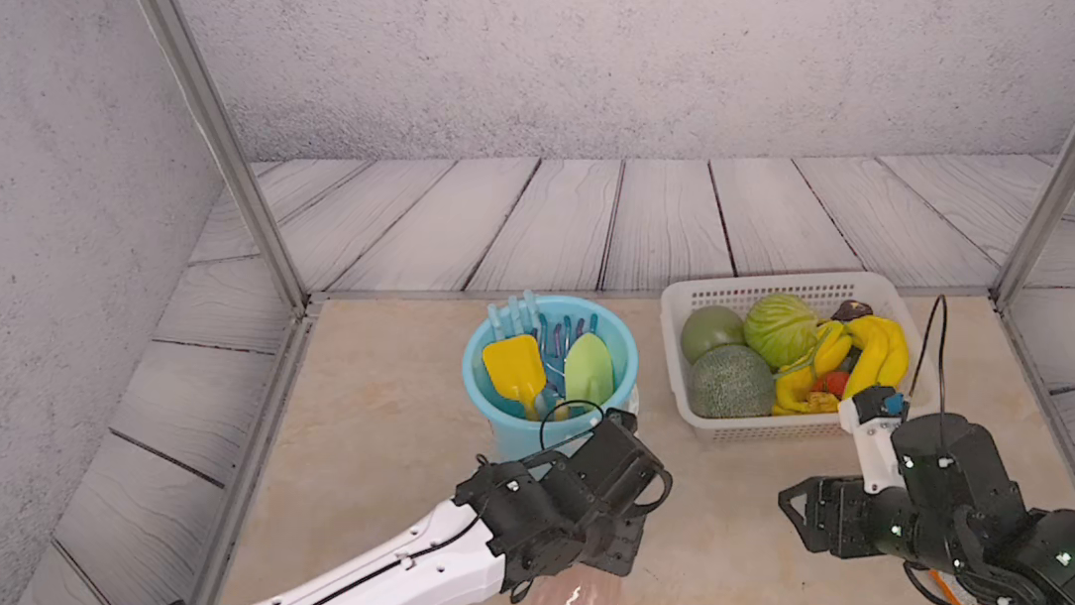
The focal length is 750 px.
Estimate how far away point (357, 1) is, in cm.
91.0
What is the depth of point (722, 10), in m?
0.922
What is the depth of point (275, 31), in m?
0.941
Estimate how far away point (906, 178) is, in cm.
110.8
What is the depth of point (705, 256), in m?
1.216
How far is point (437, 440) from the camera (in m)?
1.065
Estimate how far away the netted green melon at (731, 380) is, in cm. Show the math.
Physical size ~ 11.0 cm
Endpoints: (689, 380), (773, 380)
Apparent size = 773 - 689 = 84 px
Distance from the camera = focal length * physical size / apparent size = 750 * 11.0 / 84 = 98.2 cm
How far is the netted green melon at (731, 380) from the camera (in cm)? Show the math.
Physical size ~ 9.7 cm
Endpoints: (731, 343), (731, 417)
Apparent size = 417 - 343 = 74 px
Distance from the camera = focal length * physical size / apparent size = 750 * 9.7 / 74 = 98.3 cm
